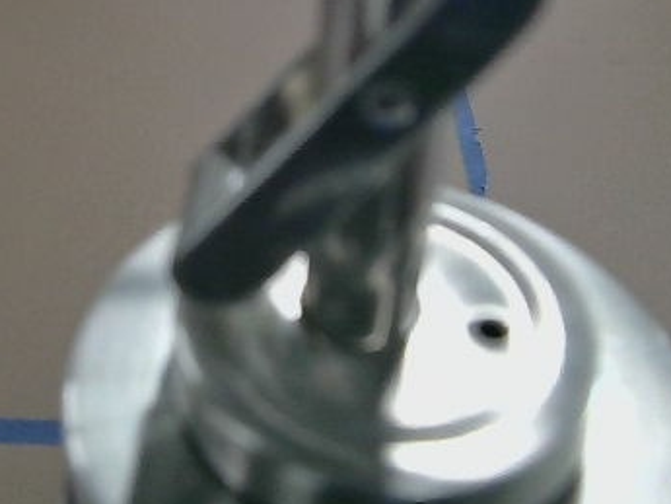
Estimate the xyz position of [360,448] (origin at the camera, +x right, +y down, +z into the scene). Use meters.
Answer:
(0.004, 0.029, 0.140)

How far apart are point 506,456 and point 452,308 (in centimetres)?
2.7

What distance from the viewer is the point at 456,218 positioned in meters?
0.174

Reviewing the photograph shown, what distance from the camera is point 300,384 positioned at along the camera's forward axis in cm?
14.7

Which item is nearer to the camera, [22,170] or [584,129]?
[22,170]

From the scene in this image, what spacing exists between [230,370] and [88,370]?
0.035m

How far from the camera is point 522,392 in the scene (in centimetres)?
14.9

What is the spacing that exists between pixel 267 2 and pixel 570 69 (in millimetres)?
176

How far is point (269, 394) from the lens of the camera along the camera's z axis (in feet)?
0.479

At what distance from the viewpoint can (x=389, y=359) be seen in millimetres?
151

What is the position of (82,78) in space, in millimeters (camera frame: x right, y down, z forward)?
(-132, -91, 456)

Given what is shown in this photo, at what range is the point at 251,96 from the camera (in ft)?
1.485

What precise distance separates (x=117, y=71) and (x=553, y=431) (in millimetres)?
370

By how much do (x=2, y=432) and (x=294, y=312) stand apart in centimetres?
18.4

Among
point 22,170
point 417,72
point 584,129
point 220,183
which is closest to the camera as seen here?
point 417,72

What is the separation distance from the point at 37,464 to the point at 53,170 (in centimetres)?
15.6

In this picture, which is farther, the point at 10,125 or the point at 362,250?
the point at 10,125

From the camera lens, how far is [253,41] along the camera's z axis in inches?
19.33

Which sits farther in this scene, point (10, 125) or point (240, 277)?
point (10, 125)

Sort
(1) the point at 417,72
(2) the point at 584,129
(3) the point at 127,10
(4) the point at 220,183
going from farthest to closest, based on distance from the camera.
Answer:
(3) the point at 127,10 → (2) the point at 584,129 → (4) the point at 220,183 → (1) the point at 417,72

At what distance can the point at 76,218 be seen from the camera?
0.377 meters

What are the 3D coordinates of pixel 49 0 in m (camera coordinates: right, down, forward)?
(-0.170, -0.150, 0.514)

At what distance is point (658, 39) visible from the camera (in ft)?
1.685
